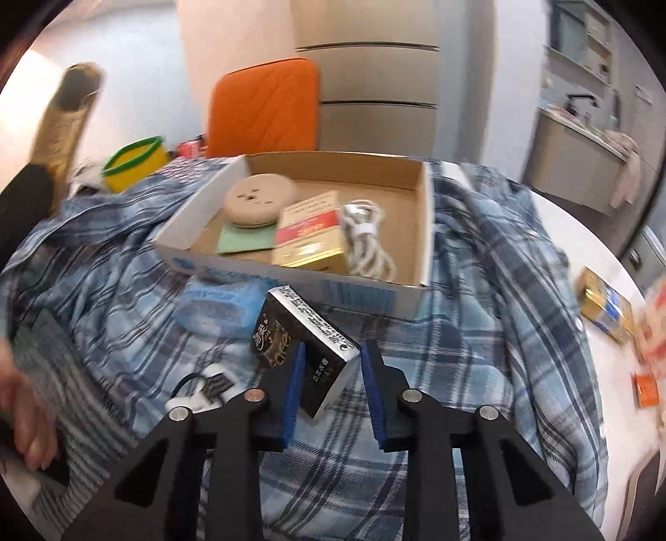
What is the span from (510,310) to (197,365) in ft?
0.761

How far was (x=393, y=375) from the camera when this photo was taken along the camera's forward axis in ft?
0.292

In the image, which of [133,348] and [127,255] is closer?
[133,348]

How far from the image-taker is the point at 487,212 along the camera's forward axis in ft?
0.653

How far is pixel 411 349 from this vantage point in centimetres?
15.3

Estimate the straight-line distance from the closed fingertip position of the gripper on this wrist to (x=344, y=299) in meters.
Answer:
0.050

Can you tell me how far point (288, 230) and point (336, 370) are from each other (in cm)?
13.5

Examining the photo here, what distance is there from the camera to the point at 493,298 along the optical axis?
0.575 feet

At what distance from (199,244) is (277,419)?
0.780 feet

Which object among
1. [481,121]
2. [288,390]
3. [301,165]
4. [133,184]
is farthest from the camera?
[481,121]

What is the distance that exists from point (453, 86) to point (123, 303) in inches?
64.24

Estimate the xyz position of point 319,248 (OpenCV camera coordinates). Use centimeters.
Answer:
(-0.9, -2.3, 17.9)

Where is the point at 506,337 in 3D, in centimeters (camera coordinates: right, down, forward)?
(12.5, 4.1, 14.9)

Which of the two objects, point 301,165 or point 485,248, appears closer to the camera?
point 485,248

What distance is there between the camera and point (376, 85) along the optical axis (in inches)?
28.75

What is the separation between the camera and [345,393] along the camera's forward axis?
0.146 m

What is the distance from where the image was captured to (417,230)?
0.237 m

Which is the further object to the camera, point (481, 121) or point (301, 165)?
point (481, 121)

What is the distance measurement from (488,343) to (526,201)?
224mm

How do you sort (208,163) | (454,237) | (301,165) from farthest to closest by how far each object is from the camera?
(208,163) > (301,165) > (454,237)

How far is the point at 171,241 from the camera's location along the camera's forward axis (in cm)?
22.2

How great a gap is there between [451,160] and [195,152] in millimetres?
2403

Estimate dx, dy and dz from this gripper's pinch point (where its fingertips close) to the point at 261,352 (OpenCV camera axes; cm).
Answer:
(-4.4, 0.7, 1.8)

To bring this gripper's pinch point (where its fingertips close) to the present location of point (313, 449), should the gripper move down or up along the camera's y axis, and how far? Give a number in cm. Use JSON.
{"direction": "down", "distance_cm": 5.8}

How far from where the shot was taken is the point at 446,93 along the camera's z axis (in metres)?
1.050

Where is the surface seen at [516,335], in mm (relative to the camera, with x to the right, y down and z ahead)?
(130, 39, 144)

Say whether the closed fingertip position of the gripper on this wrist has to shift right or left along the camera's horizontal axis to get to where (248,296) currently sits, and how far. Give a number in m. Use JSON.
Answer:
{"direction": "left", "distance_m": 0.059}
